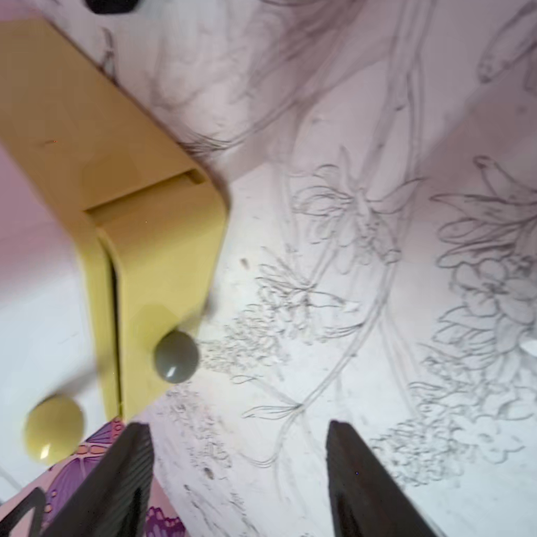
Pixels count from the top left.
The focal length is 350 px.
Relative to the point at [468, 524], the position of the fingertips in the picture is higher.
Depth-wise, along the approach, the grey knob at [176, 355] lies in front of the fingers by 9 cm.
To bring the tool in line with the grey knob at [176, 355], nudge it left.
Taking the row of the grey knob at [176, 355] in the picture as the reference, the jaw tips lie below it.
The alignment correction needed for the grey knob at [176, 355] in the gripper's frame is 4 cm to the left and 6 cm down.
